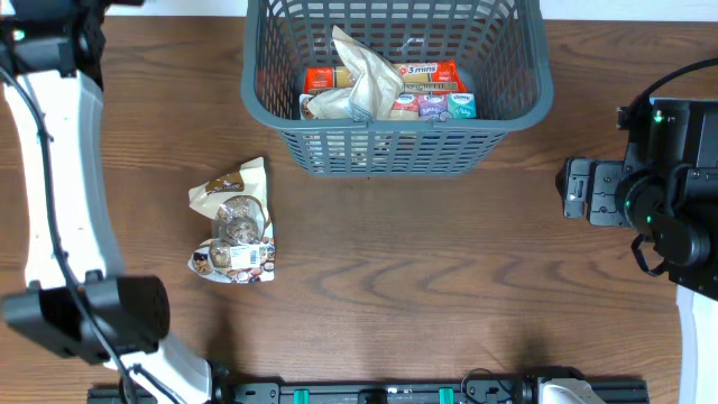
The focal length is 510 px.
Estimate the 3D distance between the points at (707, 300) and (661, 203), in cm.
9.1
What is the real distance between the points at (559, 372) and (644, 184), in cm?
34.7
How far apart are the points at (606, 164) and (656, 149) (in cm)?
9.7
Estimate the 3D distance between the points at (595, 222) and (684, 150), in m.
0.145
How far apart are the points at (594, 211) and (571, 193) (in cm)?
3.1
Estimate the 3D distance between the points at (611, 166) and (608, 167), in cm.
0.3
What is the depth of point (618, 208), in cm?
51.5
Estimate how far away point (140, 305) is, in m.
0.453
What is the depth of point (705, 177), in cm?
38.9
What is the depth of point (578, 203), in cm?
55.7
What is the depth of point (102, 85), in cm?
48.9
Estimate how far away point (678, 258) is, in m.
0.365
